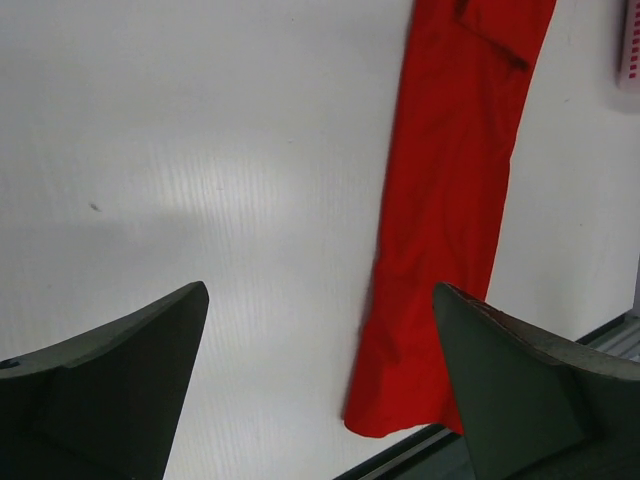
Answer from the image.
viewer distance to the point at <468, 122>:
0.37 meters.
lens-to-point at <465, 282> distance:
0.41 meters.
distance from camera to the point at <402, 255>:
0.35 meters.
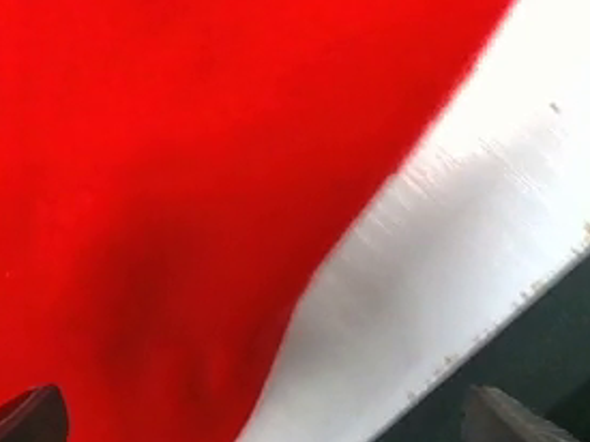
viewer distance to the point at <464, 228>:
0.16 meters.
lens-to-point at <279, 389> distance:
0.18 meters.
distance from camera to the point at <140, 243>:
0.16 meters.
